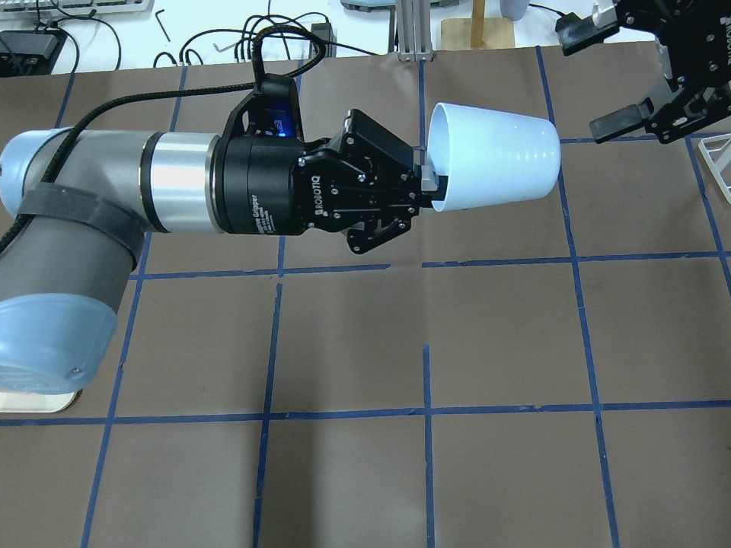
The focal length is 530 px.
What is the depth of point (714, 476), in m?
0.73
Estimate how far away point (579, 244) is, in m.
0.88
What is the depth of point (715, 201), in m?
0.90
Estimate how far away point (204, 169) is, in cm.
37.1
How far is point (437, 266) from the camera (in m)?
0.88
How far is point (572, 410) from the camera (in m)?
0.77
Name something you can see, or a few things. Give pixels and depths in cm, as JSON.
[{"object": "black power brick", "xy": [24, 44], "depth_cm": 122.9}, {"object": "black allen key", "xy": [159, 21], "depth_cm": 127.8}, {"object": "wooden mug tree stand", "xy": [479, 31], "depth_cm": 114.6}, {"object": "aluminium frame post", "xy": [414, 17], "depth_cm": 97.3}, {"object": "blue cup on desk", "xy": [512, 10], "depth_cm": 117.9}]
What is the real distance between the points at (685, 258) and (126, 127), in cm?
105.8
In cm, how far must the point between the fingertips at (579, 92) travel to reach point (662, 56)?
6.1
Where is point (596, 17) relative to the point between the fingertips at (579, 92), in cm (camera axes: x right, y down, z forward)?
-0.5, -3.2, -5.2
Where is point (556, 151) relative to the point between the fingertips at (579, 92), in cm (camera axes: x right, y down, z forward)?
-2.5, 5.1, -2.8
